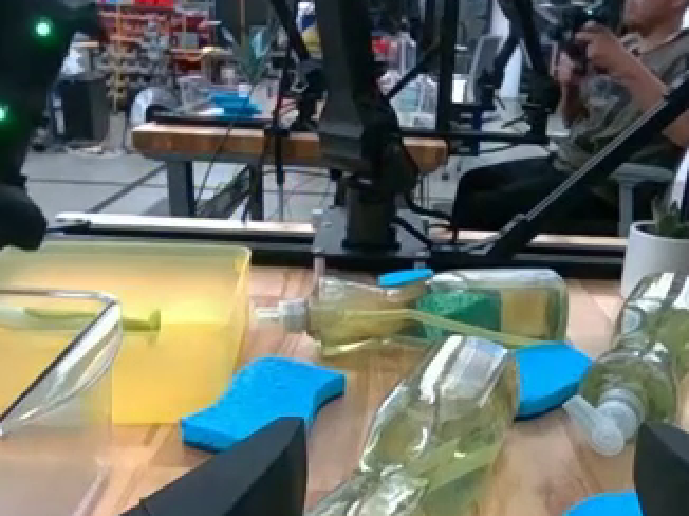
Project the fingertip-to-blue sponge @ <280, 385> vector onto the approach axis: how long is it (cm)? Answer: 33.8 cm
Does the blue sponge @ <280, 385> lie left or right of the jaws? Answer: left
